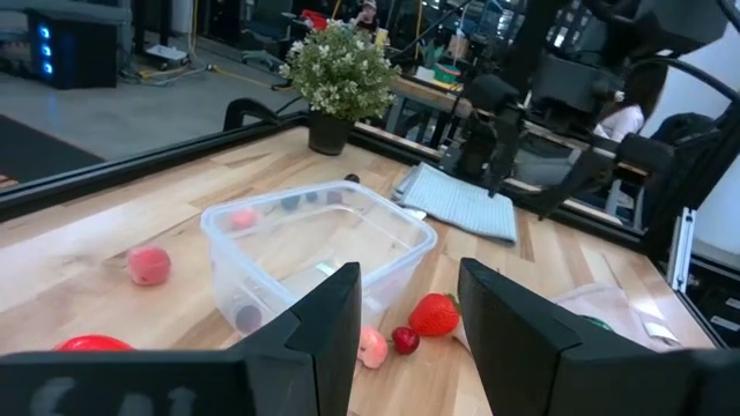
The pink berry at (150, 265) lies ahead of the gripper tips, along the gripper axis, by 6.4 in.
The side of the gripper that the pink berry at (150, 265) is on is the left.
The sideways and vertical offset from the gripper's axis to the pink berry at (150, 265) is 7.3 in left and 3.3 in down.
